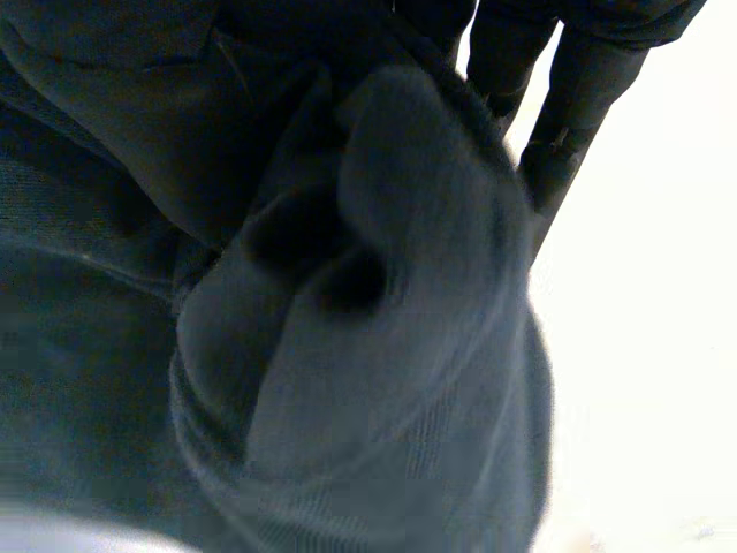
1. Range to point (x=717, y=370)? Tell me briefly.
Point (x=717, y=370) sits 18.1 inches from the camera.
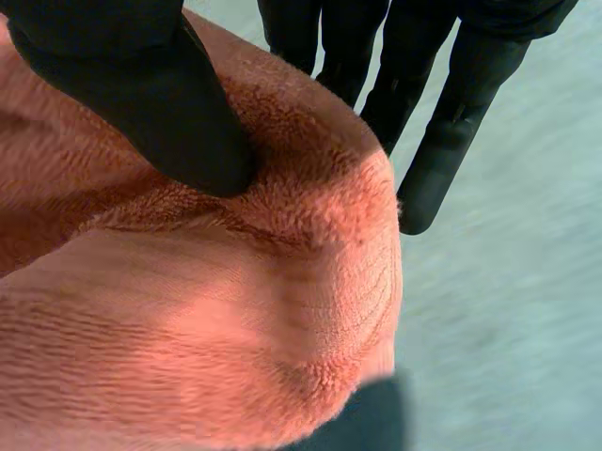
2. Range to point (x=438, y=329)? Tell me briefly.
Point (x=438, y=329) sits 23.7 inches from the camera.
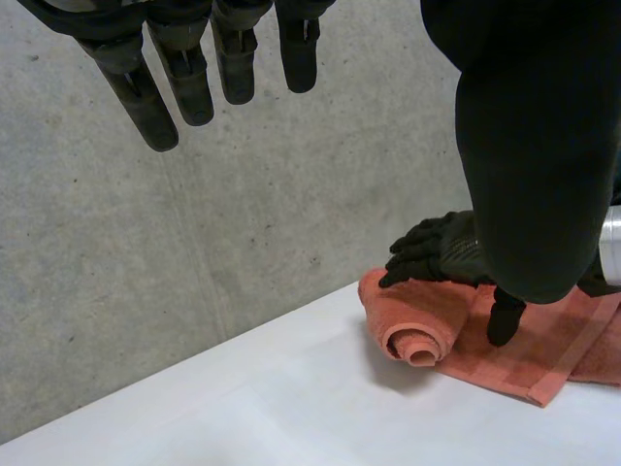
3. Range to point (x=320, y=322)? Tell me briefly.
Point (x=320, y=322) sits 24.8 inches from the camera.
